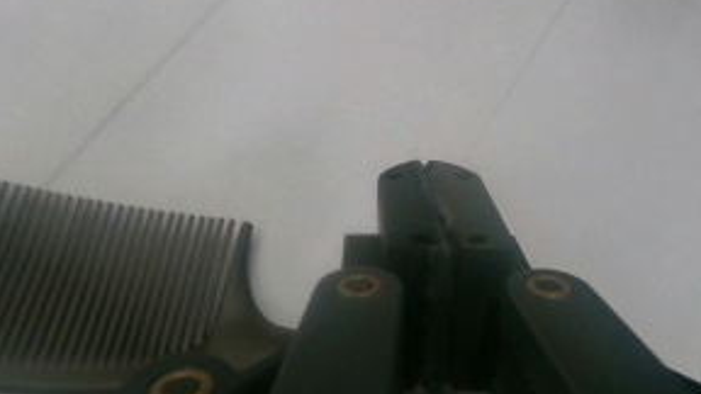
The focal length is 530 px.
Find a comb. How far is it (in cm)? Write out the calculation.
Position in the image: (42, 288)
Edges: (50, 392), (88, 201)
Span in pixels = √((88 − 50)² + (392 − 201)²) = 195 px
True span ≈ 5.0 cm
Depth = focal length × true span / span in pixels = 530 × 5.0 / 195 = 13.6 cm
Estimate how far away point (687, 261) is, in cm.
17.9
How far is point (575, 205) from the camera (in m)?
0.175
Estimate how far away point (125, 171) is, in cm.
14.8
